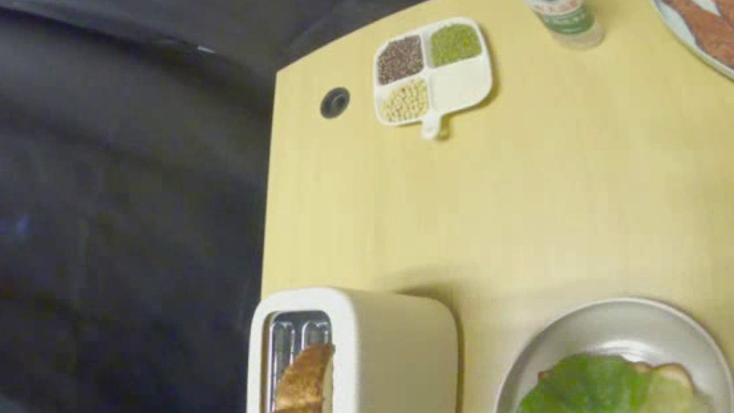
**Work out which of the white toaster @ column 385, row 396 and the wooden table @ column 635, row 190 is closer to the camera.**
Should be the white toaster.

**Give me the depth of the surface at column 100, row 359. I need it in centimetres.**
61.8 cm, roughly.

**Depth order question: does the round plate @ column 608, row 326 come after the surface at column 189, row 239 going away from the camera? Return a boolean.**
false

**Please tell me the depth of the surface at column 493, row 149 as seen from the camera. I need it in centimetres.**
Roughly 45.4 cm.

